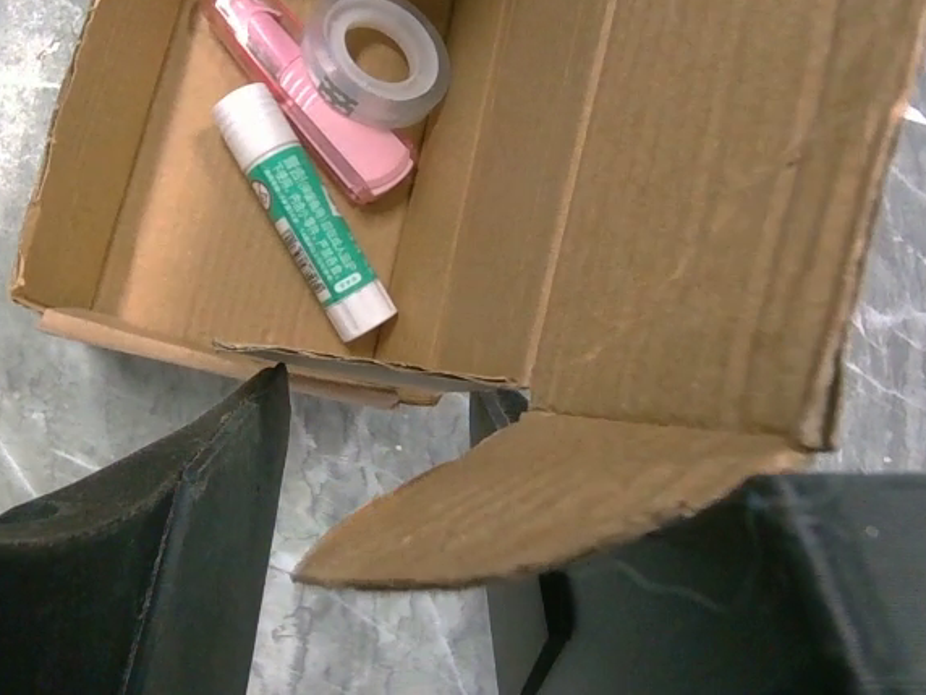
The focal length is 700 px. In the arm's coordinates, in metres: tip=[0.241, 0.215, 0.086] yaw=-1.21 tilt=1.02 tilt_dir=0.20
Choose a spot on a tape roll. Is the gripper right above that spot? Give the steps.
Tape roll: pixel (374, 55)
Going straight down, the gripper lands at: (327, 392)
Error right in the image ≈ 0.014 m
Error up in the image ≈ 0.112 m
Image right, in the arm's axes = (cos(yaw), sin(yaw)) = (cos(-1.21), sin(-1.21)) = (0.353, -0.936)
Image up, in the arm's axes = (-sin(yaw), cos(yaw)) = (0.936, 0.353)
Move = error right × image right + error up × image up = 0.014 × (0.353, -0.936) + 0.112 × (0.936, 0.353) = (0.110, 0.026) m
Target = tip + move = (0.241, 0.215) + (0.110, 0.026) = (0.351, 0.241) m
Distance to move = √(0.110² + 0.026²) = 0.113 m
Lined up (within 0.02 m)? 0.113 ≥ 0.02, so no
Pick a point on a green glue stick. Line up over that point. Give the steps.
Green glue stick: pixel (303, 217)
Going straight down, the gripper lands at: (327, 392)
Error right in the image ≈ -0.010 m
Error up in the image ≈ 0.052 m
Image right, in the arm's axes = (cos(yaw), sin(yaw)) = (cos(-1.21), sin(-1.21)) = (0.353, -0.936)
Image up, in the arm's axes = (-sin(yaw), cos(yaw)) = (0.936, 0.353)
Move = error right × image right + error up × image up = -0.010 × (0.353, -0.936) + 0.052 × (0.936, 0.353) = (0.045, 0.028) m
Target = tip + move = (0.241, 0.215) + (0.045, 0.028) = (0.286, 0.243) m
Distance to move = √(0.045² + 0.028²) = 0.053 m
Already lined up (within 0.02 m)? 0.053 ≥ 0.02, so no
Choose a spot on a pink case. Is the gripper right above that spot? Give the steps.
Pink case: pixel (240, 15)
Going straight down, the gripper lands at: (327, 392)
Error right in the image ≈ -0.031 m
Error up in the image ≈ 0.115 m
Image right, in the arm's axes = (cos(yaw), sin(yaw)) = (cos(-1.21), sin(-1.21)) = (0.353, -0.936)
Image up, in the arm's axes = (-sin(yaw), cos(yaw)) = (0.936, 0.353)
Move = error right × image right + error up × image up = -0.031 × (0.353, -0.936) + 0.115 × (0.936, 0.353) = (0.097, 0.070) m
Target = tip + move = (0.241, 0.215) + (0.097, 0.070) = (0.338, 0.285) m
Distance to move = √(0.097² + 0.070²) = 0.120 m
Lined up (within 0.02 m)? 0.120 ≥ 0.02, so no
